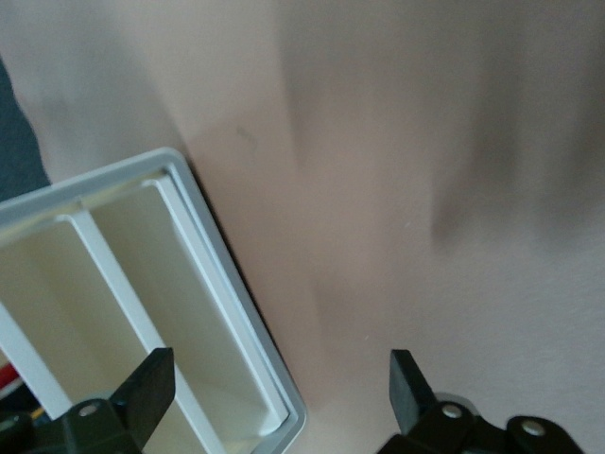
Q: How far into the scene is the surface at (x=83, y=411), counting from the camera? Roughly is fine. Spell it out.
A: ten centimetres
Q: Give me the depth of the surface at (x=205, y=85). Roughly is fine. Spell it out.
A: twenty-four centimetres
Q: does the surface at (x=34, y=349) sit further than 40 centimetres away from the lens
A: no
